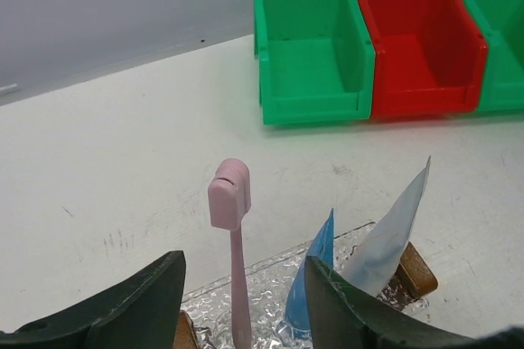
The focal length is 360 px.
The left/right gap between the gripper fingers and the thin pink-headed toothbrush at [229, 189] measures 7 millimetres left.
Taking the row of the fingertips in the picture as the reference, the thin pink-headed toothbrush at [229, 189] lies above it.
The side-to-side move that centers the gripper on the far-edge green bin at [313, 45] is 80 millimetres right.
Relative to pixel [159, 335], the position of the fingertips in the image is higher.
